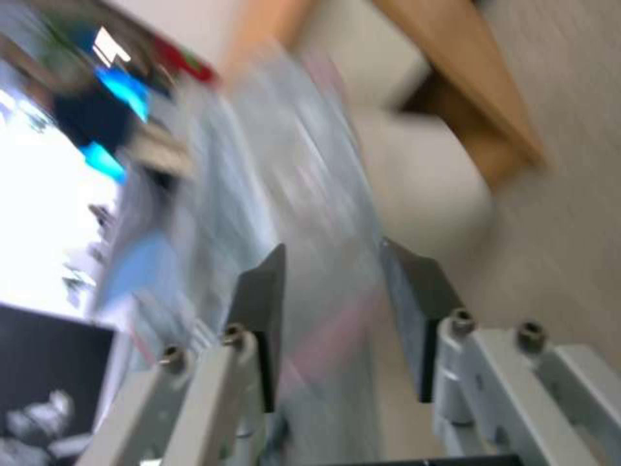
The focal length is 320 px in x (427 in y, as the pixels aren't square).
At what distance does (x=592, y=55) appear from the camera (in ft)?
1.652

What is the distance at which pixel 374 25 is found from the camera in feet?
1.124

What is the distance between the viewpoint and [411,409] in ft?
2.015

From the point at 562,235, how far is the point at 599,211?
0.049 meters

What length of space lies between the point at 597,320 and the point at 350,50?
1.352ft

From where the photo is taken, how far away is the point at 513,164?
1.656ft

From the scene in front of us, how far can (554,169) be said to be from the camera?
19.92 inches

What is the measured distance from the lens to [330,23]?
337 mm

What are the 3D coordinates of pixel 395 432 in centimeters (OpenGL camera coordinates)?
(16.7, -29.7, -63.0)

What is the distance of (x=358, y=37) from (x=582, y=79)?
0.415 m

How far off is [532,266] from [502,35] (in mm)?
377

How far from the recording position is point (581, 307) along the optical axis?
16.95 inches

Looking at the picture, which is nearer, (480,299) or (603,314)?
(603,314)

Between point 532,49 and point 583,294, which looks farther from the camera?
point 532,49

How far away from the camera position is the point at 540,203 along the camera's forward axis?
512mm

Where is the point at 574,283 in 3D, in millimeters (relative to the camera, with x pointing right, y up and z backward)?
(373, -53, -447)

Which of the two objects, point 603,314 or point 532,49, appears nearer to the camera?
point 603,314
